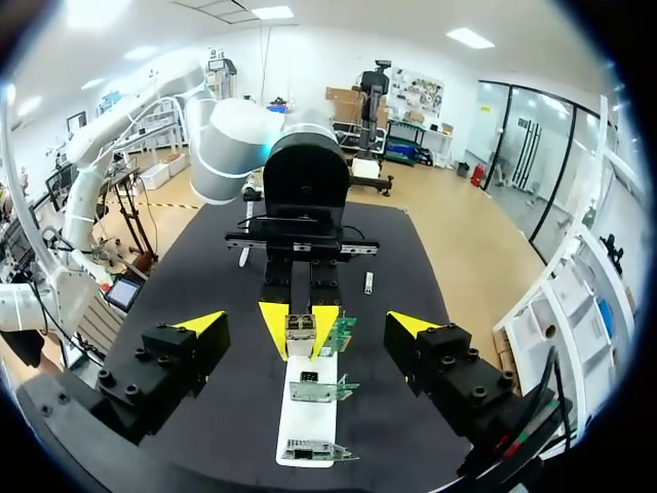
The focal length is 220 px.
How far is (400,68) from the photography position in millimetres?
3103

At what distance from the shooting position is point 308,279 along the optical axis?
45.5 centimetres

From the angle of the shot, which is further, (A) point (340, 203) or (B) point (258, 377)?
(B) point (258, 377)

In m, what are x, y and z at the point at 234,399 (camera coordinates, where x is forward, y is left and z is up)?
(0.248, 0.121, -0.245)

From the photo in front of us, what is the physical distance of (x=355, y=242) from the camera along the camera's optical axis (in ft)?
0.618

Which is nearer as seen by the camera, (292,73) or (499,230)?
(499,230)

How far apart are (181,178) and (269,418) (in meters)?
3.222

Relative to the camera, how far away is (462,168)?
3.679 metres

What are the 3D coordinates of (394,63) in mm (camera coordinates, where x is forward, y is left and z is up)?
(3048, -1617, 3528)

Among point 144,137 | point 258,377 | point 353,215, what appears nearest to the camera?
point 258,377

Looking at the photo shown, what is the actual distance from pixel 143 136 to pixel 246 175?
315.2 centimetres

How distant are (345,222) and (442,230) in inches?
75.15

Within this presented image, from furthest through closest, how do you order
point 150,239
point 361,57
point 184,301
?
point 361,57 > point 150,239 > point 184,301

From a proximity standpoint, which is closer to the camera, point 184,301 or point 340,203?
point 340,203

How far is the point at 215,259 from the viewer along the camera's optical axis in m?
0.473

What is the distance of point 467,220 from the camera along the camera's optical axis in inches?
89.14

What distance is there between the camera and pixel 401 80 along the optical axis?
129.23 inches

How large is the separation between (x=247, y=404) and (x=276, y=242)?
0.263 m

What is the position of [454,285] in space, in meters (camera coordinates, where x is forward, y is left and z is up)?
(1.449, -1.124, -0.369)

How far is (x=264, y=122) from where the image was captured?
0.920 ft

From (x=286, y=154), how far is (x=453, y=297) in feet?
5.536

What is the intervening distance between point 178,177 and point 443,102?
5.327 metres

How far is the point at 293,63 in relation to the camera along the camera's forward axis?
3039 mm
